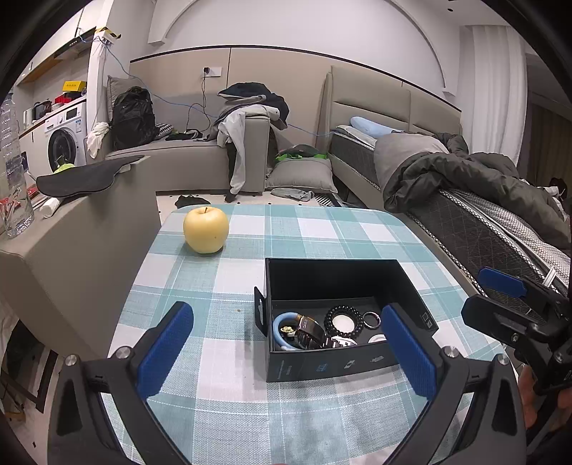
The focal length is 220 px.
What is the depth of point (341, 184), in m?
1.529
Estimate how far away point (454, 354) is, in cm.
5.8
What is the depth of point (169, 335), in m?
0.081
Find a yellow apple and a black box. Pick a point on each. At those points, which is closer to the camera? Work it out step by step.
Yellow apple: at (205, 225), depth ~ 30.9 cm
Black box: at (304, 286), depth ~ 27.5 cm
Depths: 27.5 < 30.9
Closer to the camera: black box
